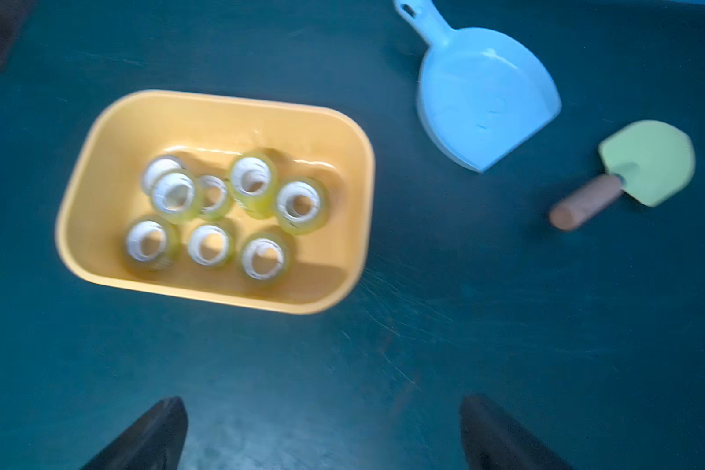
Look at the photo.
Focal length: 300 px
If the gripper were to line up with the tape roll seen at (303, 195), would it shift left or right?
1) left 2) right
1)
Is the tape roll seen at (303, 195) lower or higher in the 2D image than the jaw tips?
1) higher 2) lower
1)
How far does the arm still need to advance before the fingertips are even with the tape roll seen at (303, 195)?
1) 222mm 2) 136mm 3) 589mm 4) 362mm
1)
